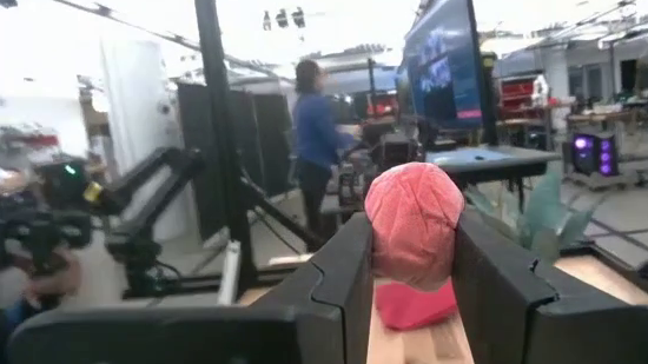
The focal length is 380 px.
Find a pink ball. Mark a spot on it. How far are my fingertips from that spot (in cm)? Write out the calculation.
Where the fingertips would meet: at (410, 225), depth: about 10.9 cm
Pink ball: at (415, 198), depth: about 10.3 cm
Forward = object depth - fingertip depth = 10.3 - 10.9 = -0.6 cm
Right of the fingertips: about 0.1 cm
Down from the fingertips: about -0.8 cm
Total distance = sqrt(forward^2 + right^2 + down^2) = sqrt((-0.6)^2 + 0.1^2 + (-0.8)^2) = 1.0 cm
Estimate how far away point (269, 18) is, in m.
4.938
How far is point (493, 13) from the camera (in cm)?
503.7
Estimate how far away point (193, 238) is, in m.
4.306
